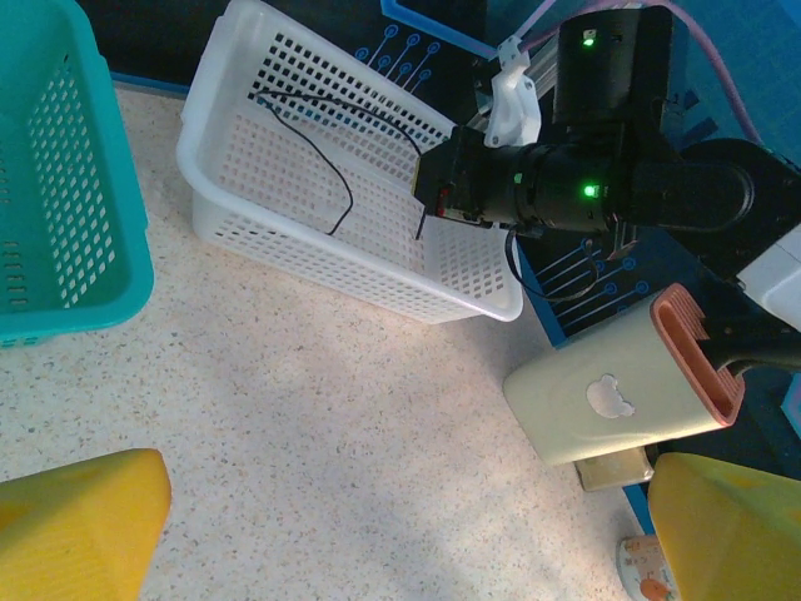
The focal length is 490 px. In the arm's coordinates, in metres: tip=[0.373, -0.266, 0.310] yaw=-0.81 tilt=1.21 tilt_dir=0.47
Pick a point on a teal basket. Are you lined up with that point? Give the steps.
Teal basket: at (76, 268)
Where the gripper would land, going straight down: (102, 593)
Offset right in the picture ~ -0.085 m
Offset up in the picture ~ 0.173 m
Picture right, in the arm's axes = (cos(yaw), sin(yaw)) = (cos(-0.81), sin(-0.81)) = (0.689, -0.724)
Picture up, in the arm's axes = (-sin(yaw), cos(yaw)) = (0.724, 0.689)
Move = offset right * picture right + offset up * picture up = -0.085 * (0.689, -0.724) + 0.173 * (0.724, 0.689) = (0.067, 0.181) m
New position = tip + move = (0.373, -0.266) + (0.067, 0.181) = (0.440, -0.085) m
Distance to move = sqrt(0.067**2 + 0.181**2) = 0.193 m
Lined up (within 0.02 m)? 0.193 >= 0.02, so no
